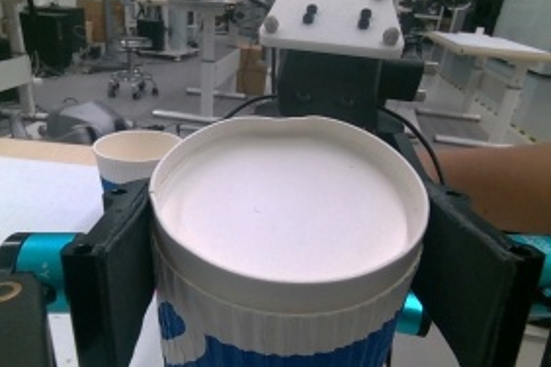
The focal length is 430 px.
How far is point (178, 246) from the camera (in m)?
0.077
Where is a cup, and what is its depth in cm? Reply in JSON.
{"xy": [290, 198], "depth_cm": 9.1}
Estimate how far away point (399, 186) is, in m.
0.092
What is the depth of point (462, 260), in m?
0.082
